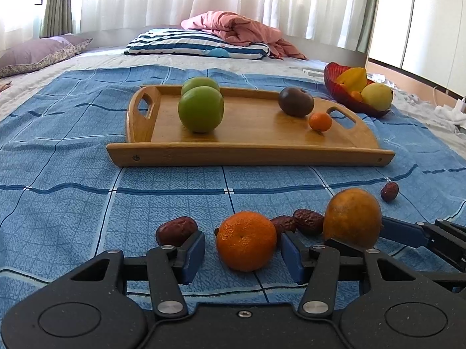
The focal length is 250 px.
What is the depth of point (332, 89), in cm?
58.3
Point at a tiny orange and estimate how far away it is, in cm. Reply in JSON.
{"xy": [320, 121], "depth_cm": 35.2}
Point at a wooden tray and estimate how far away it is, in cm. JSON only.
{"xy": [245, 155], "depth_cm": 26.0}
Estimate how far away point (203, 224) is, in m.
0.185
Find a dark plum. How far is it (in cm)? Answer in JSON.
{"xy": [295, 100], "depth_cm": 39.6}
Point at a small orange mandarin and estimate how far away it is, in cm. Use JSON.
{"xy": [246, 241], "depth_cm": 14.4}
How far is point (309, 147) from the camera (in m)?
0.275
